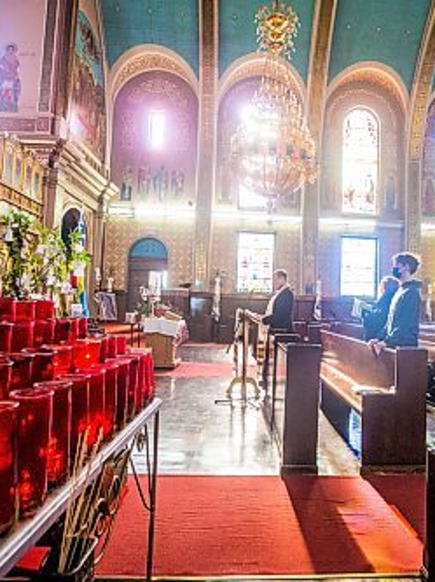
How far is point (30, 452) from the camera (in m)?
0.898
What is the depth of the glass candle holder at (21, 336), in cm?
155.2
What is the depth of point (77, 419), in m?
1.146
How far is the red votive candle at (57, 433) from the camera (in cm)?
102.6
